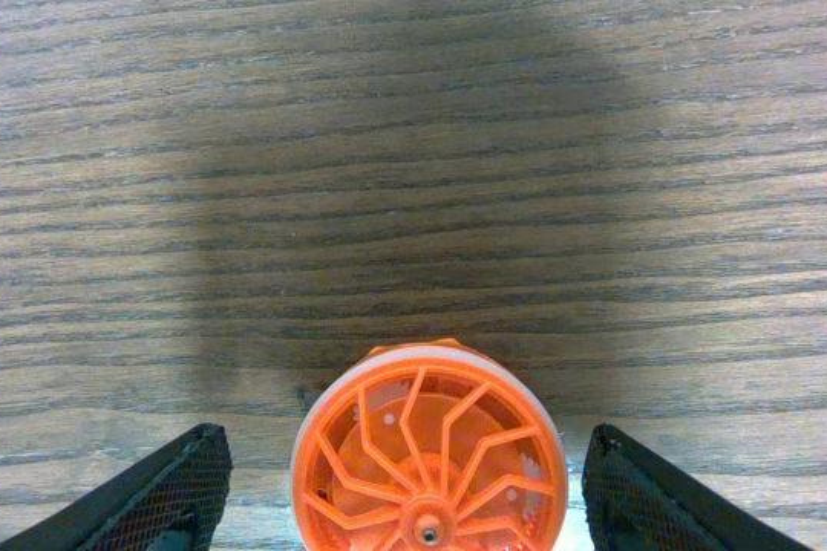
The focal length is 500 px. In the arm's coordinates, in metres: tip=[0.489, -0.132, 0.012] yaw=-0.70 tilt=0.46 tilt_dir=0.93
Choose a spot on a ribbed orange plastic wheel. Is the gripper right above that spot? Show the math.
Ribbed orange plastic wheel: pixel (431, 444)
Spot straight below the gripper: (392, 452)
Gap right in the picture ≈ 0.007 m
Gap up in the picture ≈ 0.004 m
Picture right, in the arm's axes = (cos(yaw), sin(yaw)) = (cos(-0.70), sin(-0.70)) = (0.765, -0.644)
Picture up, in the arm's axes = (-sin(yaw), cos(yaw)) = (0.644, 0.765)
Move = gap right × picture right + gap up × picture up = 0.007 × (0.765, -0.644) + 0.004 × (0.644, 0.765) = (0.008, -0.001) m
Goal = tip + move = (0.489, -0.132) + (0.008, -0.001) = (0.497, -0.133) m
Distance to move = √(0.008² + (-0.001)²) = 0.008 m
Lined up (within 0.02 m)? 0.008 < 0.02, so yes
